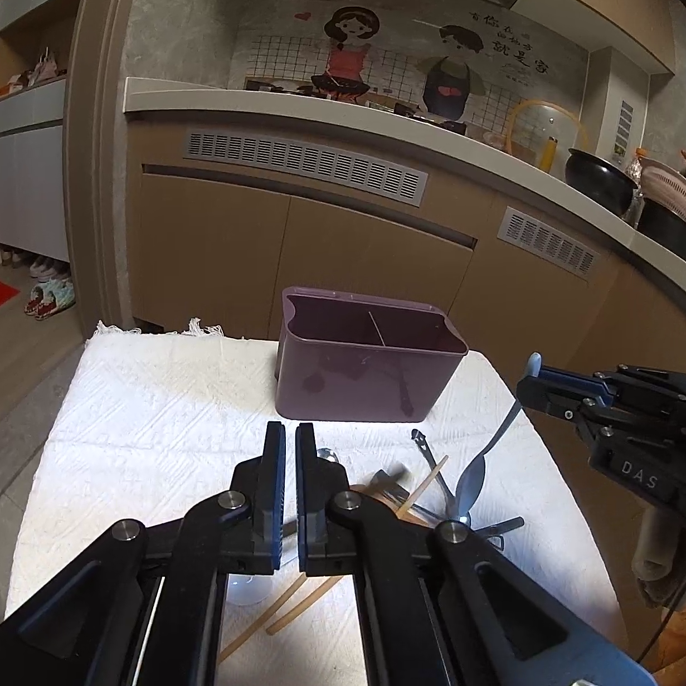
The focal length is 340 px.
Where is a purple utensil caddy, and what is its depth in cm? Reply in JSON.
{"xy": [354, 358], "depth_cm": 30.8}
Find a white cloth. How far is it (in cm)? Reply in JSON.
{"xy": [153, 428], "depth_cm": 31.4}
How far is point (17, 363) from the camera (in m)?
0.96
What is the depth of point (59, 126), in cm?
93.8
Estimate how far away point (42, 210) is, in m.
1.21
